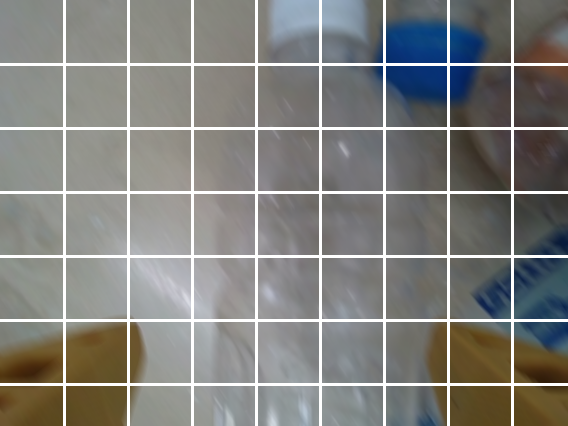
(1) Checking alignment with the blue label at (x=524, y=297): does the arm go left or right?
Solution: Right.
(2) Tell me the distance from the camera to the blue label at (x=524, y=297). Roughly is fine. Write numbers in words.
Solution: Eleven centimetres.
